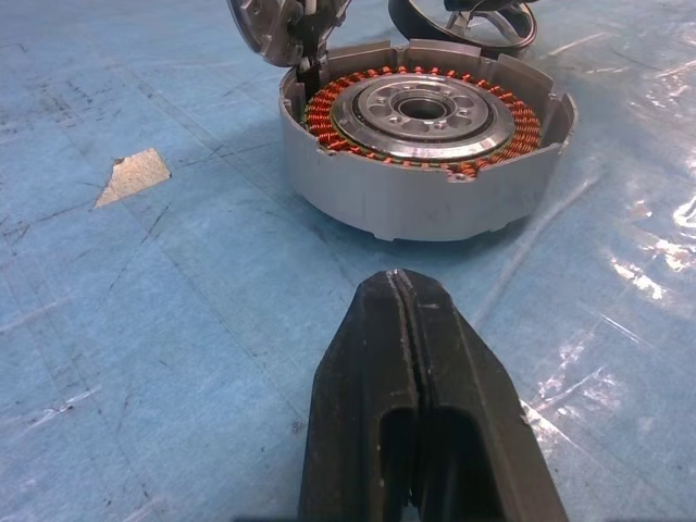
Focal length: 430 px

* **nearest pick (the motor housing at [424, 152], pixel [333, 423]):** pixel [333, 423]
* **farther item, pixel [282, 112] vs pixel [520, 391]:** pixel [282, 112]
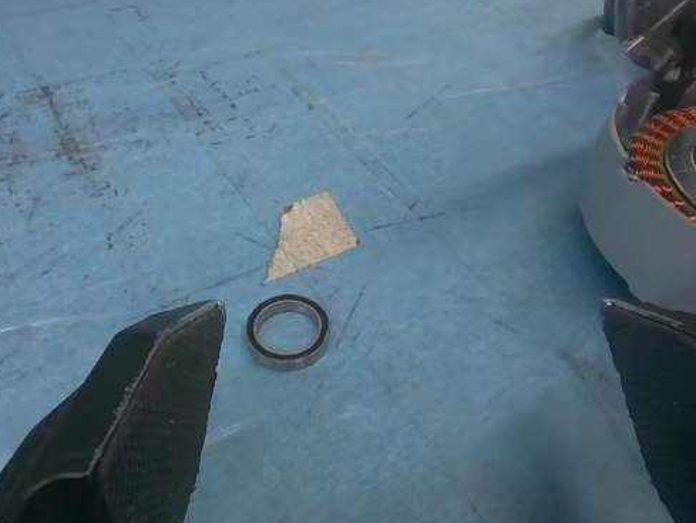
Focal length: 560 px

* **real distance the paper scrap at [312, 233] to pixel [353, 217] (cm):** 1.4
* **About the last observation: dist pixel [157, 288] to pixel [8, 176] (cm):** 7.1
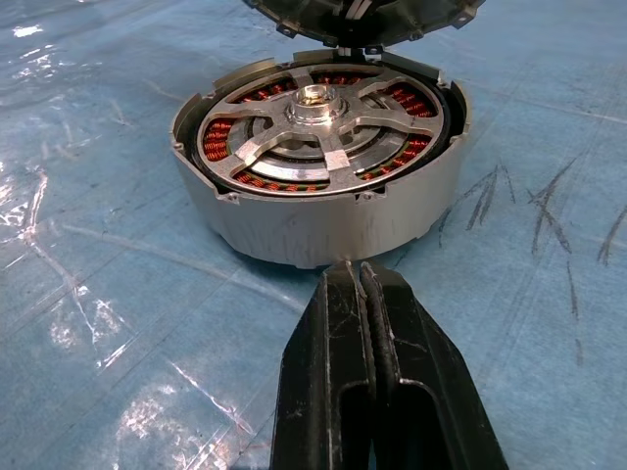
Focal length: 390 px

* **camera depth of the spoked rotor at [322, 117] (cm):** 12.2
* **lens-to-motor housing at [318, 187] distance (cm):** 10.6
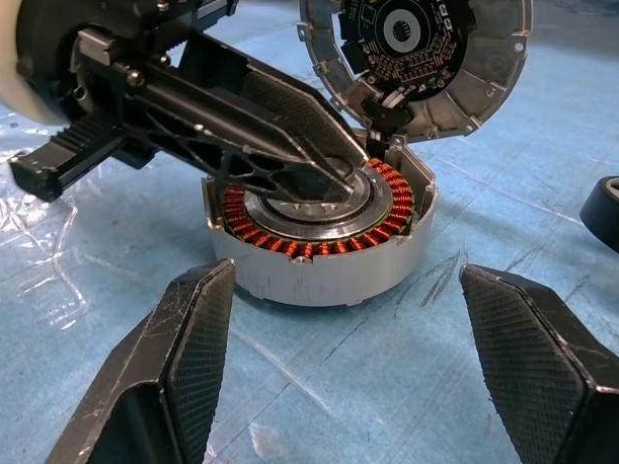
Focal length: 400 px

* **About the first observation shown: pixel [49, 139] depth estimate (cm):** 17.7
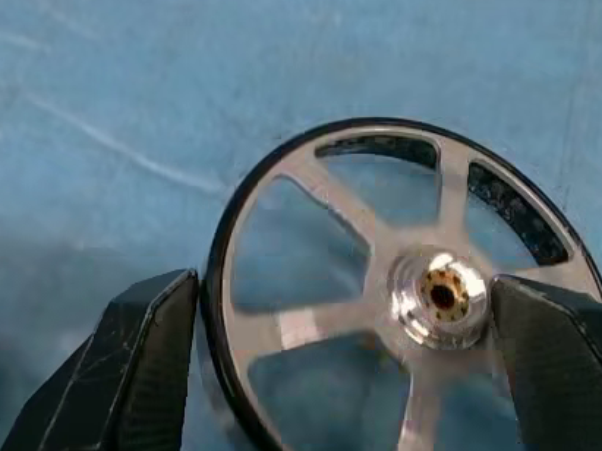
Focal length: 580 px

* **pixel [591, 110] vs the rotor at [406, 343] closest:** rotor at [406, 343]
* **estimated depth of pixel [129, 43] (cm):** 17.5
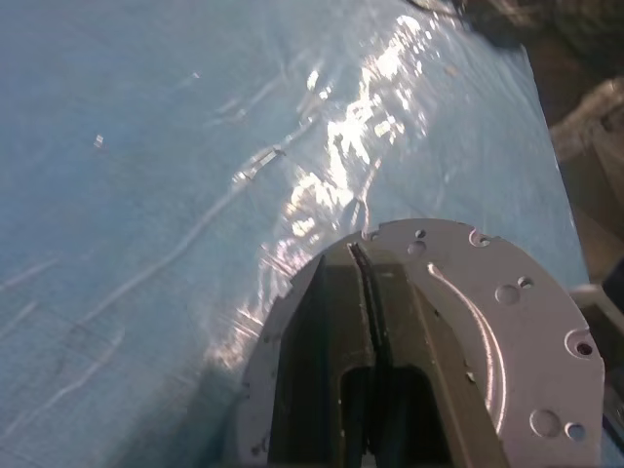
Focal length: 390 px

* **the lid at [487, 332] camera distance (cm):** 10.2
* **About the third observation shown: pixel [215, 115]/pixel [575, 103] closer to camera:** pixel [215, 115]
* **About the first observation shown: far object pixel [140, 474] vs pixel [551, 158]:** pixel [551, 158]
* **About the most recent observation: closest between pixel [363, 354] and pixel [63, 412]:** pixel [363, 354]
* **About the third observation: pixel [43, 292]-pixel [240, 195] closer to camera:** pixel [240, 195]
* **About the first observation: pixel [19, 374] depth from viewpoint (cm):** 10.3
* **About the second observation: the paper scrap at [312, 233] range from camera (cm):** 16.2
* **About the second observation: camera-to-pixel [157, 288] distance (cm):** 14.6
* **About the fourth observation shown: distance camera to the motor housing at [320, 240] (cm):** 14.5
